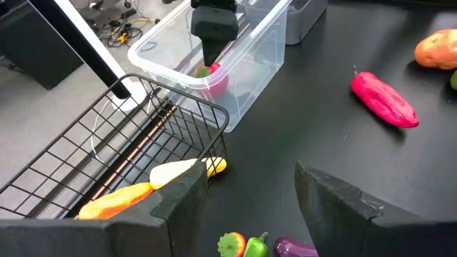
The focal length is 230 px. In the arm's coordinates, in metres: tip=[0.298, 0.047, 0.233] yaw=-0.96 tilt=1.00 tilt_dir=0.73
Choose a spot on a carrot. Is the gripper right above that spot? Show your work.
Carrot: pixel (114, 201)
Where the gripper would land: (273, 252)
Offset right in the picture ~ -0.232 m
Offset up in the picture ~ 0.073 m
Picture right, in the arm's axes = (cos(yaw), sin(yaw)) = (cos(-0.96), sin(-0.96)) = (0.574, -0.819)
Picture up, in the arm's axes = (-sin(yaw), cos(yaw)) = (0.819, 0.574)
Move = offset right * picture right + offset up * picture up = -0.232 * (0.574, -0.819) + 0.073 * (0.819, 0.574) = (-0.073, 0.232) m
New position = tip + move = (0.298, 0.047) + (-0.073, 0.232) = (0.225, 0.279) m
Length of the move = sqrt((-0.073)**2 + 0.232**2) = 0.243 m
Lined up (within 0.02 m)? 0.243 >= 0.02, so no
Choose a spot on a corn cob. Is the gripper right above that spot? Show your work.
Corn cob: pixel (168, 171)
Where the gripper would land: (273, 252)
Offset right in the picture ~ -0.145 m
Offset up in the picture ~ 0.112 m
Picture right, in the arm's axes = (cos(yaw), sin(yaw)) = (cos(-0.96), sin(-0.96)) = (0.574, -0.819)
Picture up, in the arm's axes = (-sin(yaw), cos(yaw)) = (0.819, 0.574)
Move = offset right * picture right + offset up * picture up = -0.145 * (0.574, -0.819) + 0.112 * (0.819, 0.574) = (0.008, 0.183) m
New position = tip + move = (0.298, 0.047) + (0.008, 0.183) = (0.306, 0.230) m
Length of the move = sqrt(0.008**2 + 0.183**2) = 0.183 m
Lined up (within 0.02 m)? 0.183 >= 0.02, so no
